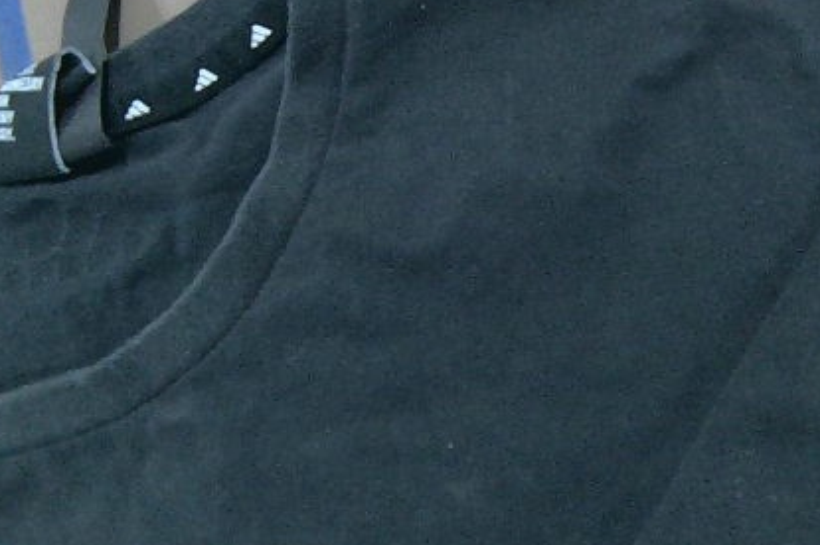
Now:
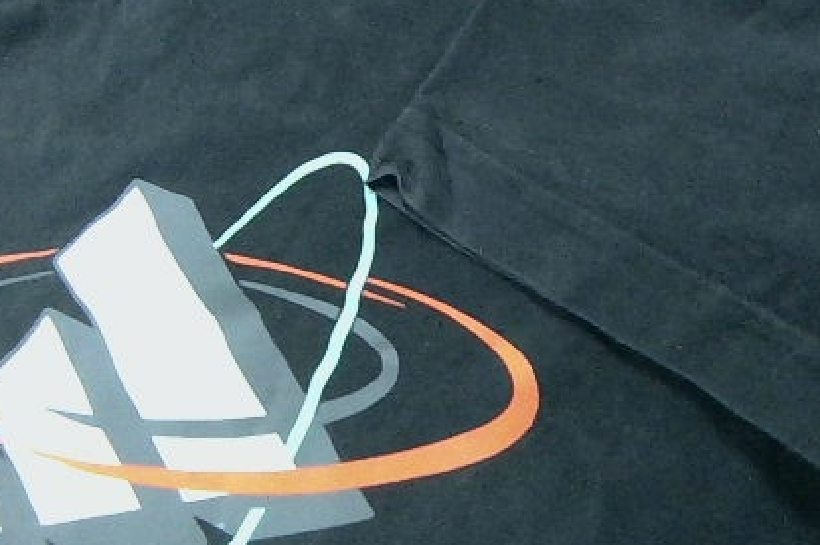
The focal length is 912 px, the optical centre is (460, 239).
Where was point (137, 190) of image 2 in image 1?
out of view
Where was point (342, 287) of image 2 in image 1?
out of view
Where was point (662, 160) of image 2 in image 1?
out of view
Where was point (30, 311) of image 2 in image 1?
out of view
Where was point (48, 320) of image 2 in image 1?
out of view
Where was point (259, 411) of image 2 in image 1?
out of view
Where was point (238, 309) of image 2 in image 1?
out of view
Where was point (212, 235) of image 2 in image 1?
out of view
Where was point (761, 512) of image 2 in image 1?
out of view
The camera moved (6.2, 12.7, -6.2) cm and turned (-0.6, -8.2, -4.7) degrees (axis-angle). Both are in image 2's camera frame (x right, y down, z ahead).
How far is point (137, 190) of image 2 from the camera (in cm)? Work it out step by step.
Match in image 1: out of view, so can't triangulate
Depth by eye ≈ 28.7 cm
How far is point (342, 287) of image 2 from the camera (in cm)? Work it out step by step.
Match in image 1: out of view, so can't triangulate
Depth by eye ≈ 26.1 cm
